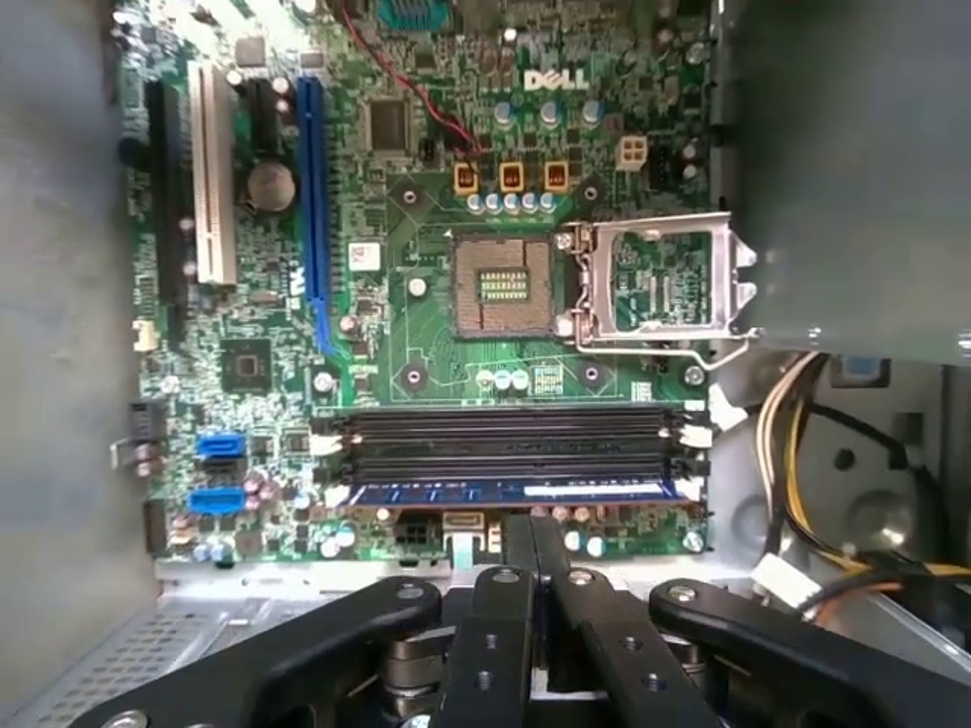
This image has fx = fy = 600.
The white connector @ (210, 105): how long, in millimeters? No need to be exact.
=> 84 mm.
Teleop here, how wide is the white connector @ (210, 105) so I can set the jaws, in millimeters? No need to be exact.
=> 14 mm.
